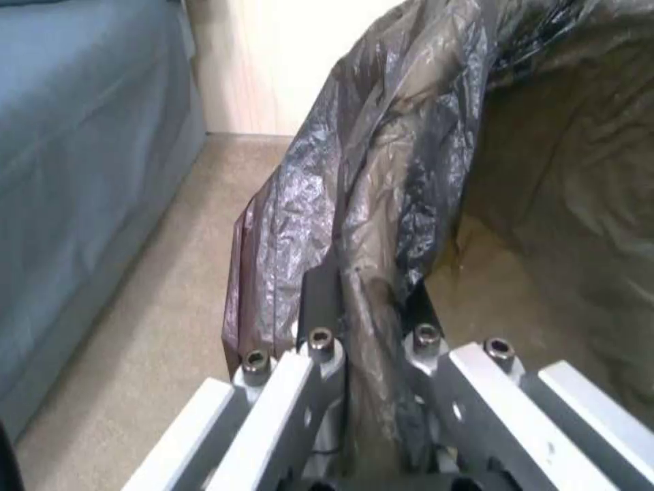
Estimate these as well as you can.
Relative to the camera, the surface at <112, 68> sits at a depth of 0.471m.
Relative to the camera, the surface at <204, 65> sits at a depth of 0.742m.
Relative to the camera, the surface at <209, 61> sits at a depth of 0.737m.
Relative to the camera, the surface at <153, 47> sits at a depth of 0.553m.
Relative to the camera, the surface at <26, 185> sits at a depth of 0.359m.
